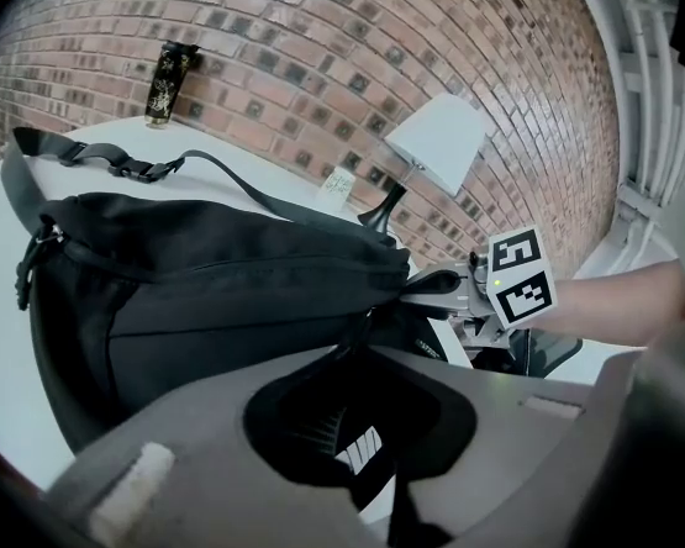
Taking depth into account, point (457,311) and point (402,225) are 48.2 cm apart.
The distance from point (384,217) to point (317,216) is 22.3 cm.
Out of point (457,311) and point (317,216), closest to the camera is point (457,311).
